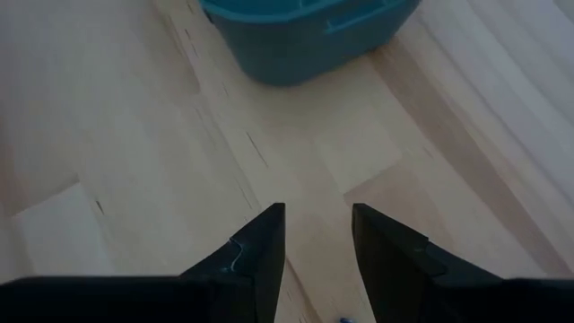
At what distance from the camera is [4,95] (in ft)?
0.640

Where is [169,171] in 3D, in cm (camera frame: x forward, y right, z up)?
(18.1, -7.5, -0.6)

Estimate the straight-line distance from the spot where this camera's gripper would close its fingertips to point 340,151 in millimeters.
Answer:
82

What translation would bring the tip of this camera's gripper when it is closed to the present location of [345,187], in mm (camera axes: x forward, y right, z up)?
(69, 23, 3)

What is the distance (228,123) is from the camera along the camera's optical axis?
0.619 ft

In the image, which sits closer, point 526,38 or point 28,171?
point 28,171

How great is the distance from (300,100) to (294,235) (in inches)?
3.41

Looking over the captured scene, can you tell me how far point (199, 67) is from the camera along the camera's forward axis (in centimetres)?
19.9

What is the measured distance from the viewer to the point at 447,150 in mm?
184

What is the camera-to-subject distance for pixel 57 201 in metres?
0.177

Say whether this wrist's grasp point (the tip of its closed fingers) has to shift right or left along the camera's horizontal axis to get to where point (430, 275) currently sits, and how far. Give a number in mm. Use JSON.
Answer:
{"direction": "right", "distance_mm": 17}

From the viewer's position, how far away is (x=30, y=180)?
0.592 ft

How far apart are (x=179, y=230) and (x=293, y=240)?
0.068 m

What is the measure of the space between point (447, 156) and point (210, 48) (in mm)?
173

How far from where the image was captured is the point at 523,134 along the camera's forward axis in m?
0.186

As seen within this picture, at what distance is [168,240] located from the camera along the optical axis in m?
0.171

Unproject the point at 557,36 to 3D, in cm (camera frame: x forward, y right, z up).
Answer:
(20.4, 18.8, 8.9)

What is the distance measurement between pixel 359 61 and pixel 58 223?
21.6 cm

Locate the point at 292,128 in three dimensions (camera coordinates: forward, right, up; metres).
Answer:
(0.188, 0.002, 0.022)

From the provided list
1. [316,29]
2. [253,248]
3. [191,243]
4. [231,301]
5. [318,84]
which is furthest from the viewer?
[318,84]

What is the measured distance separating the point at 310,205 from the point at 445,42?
0.149 metres

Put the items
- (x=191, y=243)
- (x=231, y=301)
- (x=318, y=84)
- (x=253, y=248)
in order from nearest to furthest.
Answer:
(x=231, y=301)
(x=253, y=248)
(x=191, y=243)
(x=318, y=84)

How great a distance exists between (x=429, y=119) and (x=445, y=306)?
159mm

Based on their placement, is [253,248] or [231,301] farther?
[253,248]

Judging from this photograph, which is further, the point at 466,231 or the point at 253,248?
the point at 466,231

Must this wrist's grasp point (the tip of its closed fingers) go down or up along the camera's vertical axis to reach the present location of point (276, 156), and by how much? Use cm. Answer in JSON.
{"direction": "up", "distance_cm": 2.2}

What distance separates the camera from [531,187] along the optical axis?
17.7 cm
